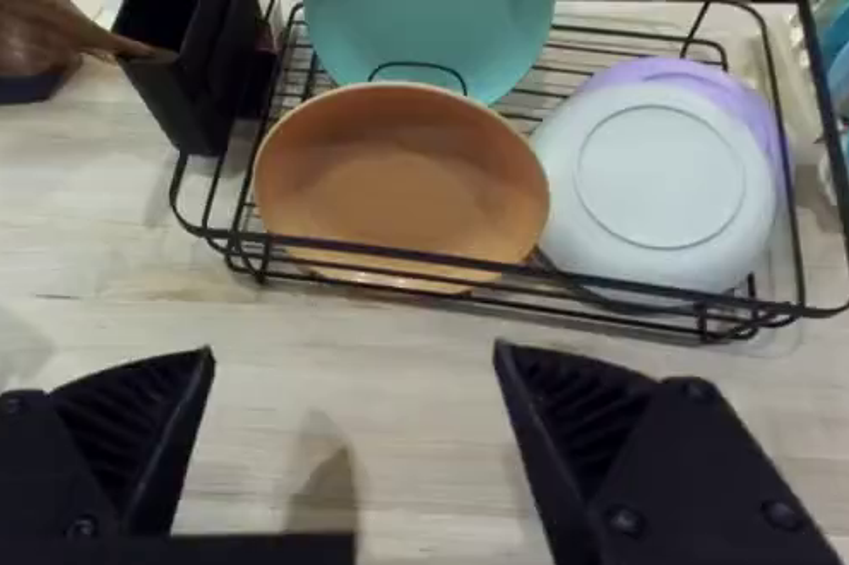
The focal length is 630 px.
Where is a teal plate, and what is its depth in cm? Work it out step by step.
Location: (461, 45)
Endpoints: (317, 52), (540, 52)
Size in the image = 540 - 317 = 223 px
Actual size ≈ 16.6 cm
Distance from the camera = focal length * actual size / size in the image = 630 * 16.6 / 223 = 46.9 cm
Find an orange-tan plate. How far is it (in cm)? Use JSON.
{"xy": [396, 168], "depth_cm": 38.0}
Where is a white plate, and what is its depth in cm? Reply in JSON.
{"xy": [658, 170], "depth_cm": 42.9}
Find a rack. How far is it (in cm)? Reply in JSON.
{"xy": [711, 317], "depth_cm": 43.3}
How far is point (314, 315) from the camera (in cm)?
45.2
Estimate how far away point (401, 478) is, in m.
0.403
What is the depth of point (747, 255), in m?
0.414
